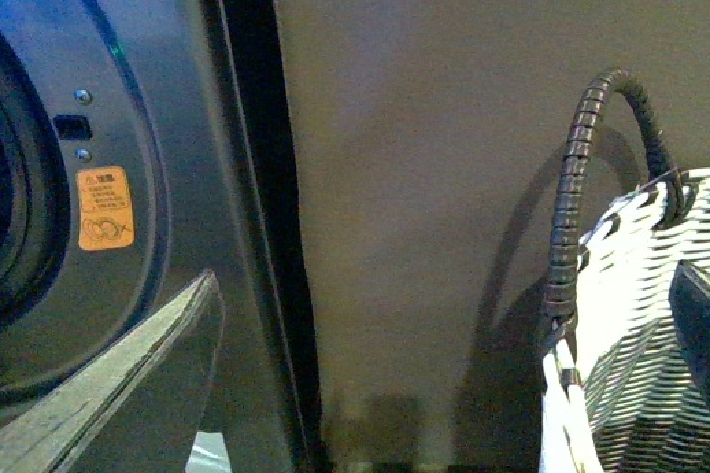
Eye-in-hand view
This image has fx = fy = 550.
Question: Compared with the jaws, is the grey-and-white woven basket at (676, 289) on the left or the right?
Answer: Right

